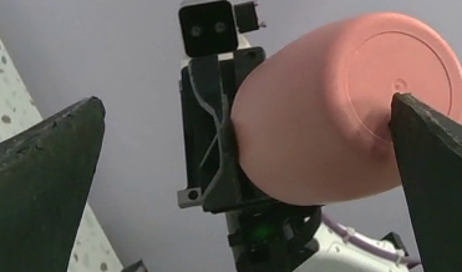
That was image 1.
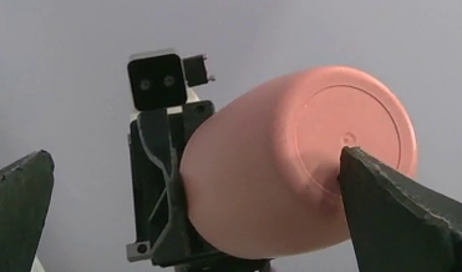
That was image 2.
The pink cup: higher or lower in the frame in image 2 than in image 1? Lower.
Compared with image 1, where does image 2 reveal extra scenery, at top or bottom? Top.
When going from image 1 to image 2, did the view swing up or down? Up.
